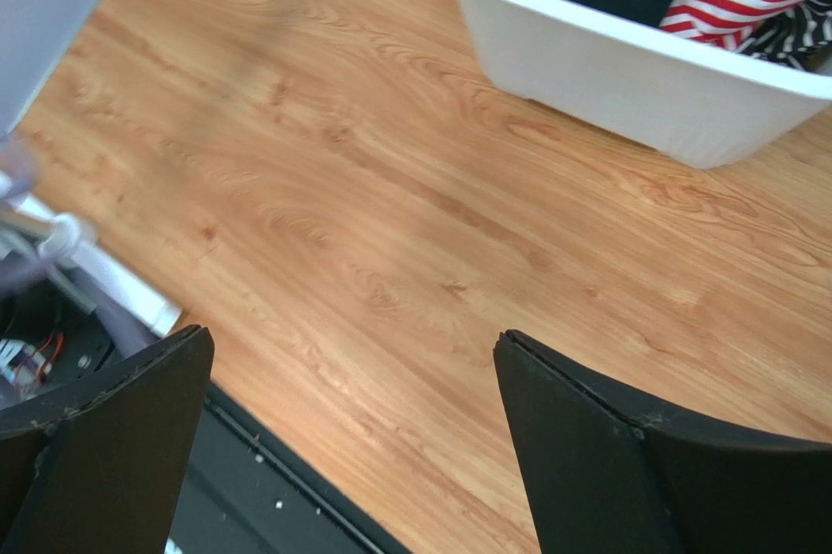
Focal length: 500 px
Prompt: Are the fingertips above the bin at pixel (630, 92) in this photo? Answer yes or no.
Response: no

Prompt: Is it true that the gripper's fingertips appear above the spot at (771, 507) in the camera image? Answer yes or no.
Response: yes

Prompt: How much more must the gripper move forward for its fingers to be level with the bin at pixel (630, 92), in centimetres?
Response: approximately 22.4 centimetres

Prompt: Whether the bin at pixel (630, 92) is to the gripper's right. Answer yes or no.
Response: yes

